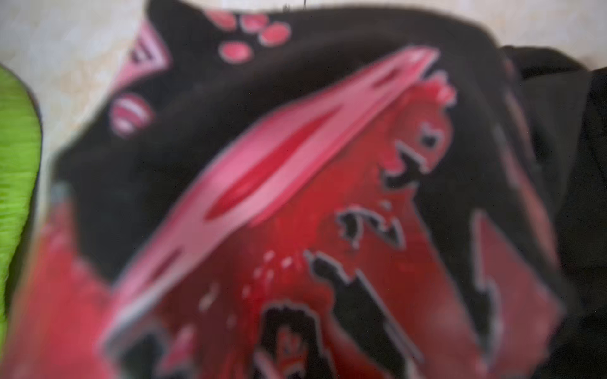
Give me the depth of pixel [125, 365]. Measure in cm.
6 cm.
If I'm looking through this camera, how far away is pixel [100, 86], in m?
0.16 m.
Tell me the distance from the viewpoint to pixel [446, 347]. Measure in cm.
7 cm.
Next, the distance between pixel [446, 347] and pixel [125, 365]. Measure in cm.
10 cm.
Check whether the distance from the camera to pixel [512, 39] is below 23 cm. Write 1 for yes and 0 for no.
1
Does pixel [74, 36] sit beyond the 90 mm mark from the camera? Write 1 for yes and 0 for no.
1
